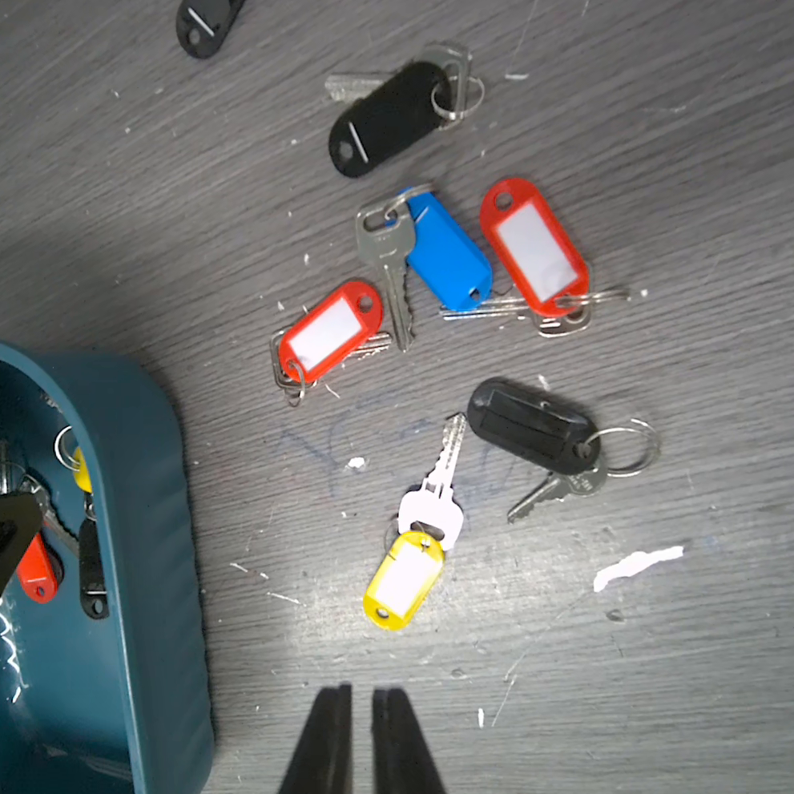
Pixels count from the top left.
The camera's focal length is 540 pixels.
Input: what move, relative to the hand itself, reaches the red-tagged key near (520,227)
(Unit: centimetres)
Output: 4.9 centimeters to the right, then 5.6 centimeters up, then 13.3 centimeters forward
Input: how much left or right till im lined up with the bare silver key near (429,510)
(Unit: centimetres)
Output: 2.0 centimeters to the right
Input: tool tip to the yellow-tagged key near (408,574), distance please
(Unit: centimetres)
Output: 13.3 centimeters
Input: Say whether the arm needs to shift left or right to align with the black-tagged key near (520,420).
Output: Right
